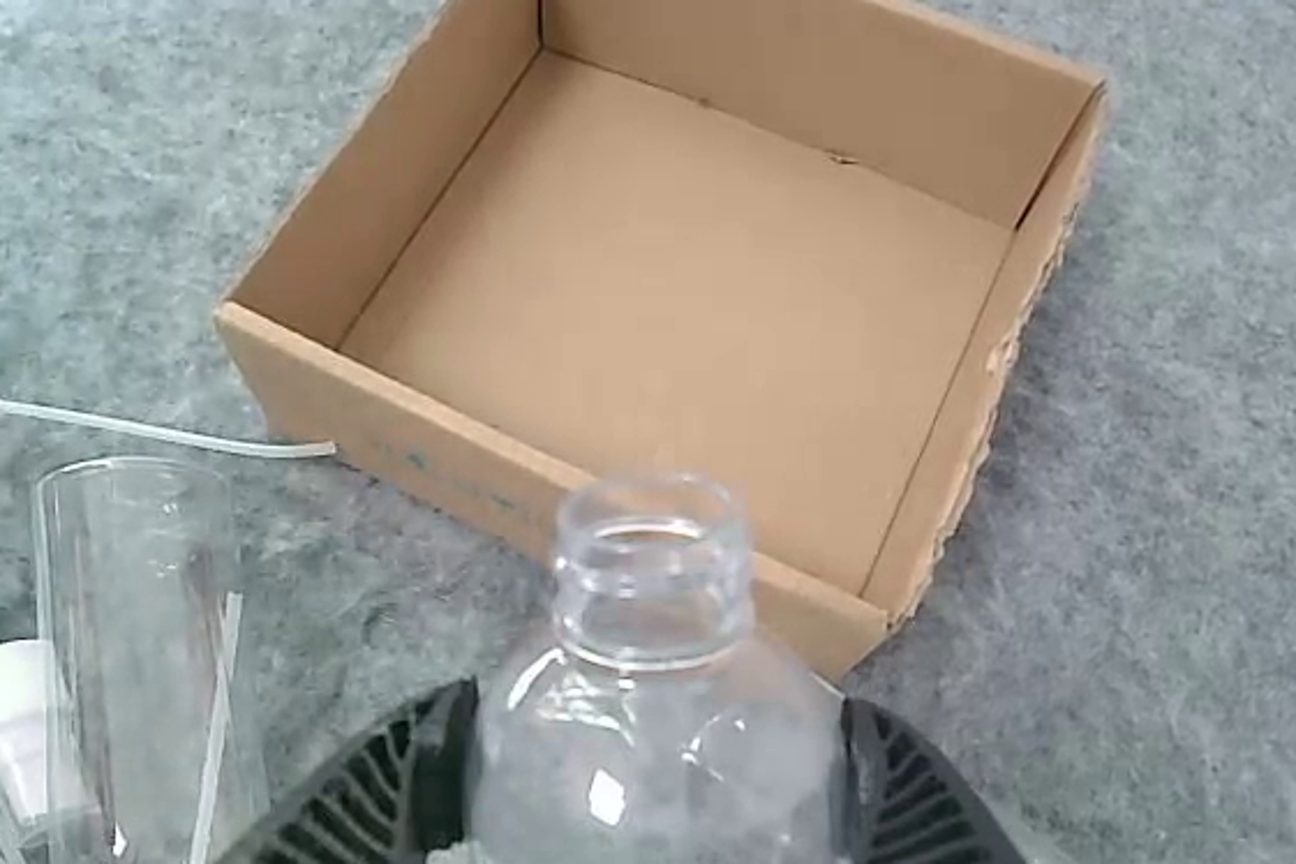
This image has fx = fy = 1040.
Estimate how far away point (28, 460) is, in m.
0.274
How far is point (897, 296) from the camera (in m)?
0.298
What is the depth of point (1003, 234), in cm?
30.2
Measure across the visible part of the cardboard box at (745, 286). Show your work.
True size ≈ 16.4 cm
Endpoints: (357, 130), (1000, 389)
Size in pixels = √((1000 − 357)² + (389 − 130)²) = 693 px
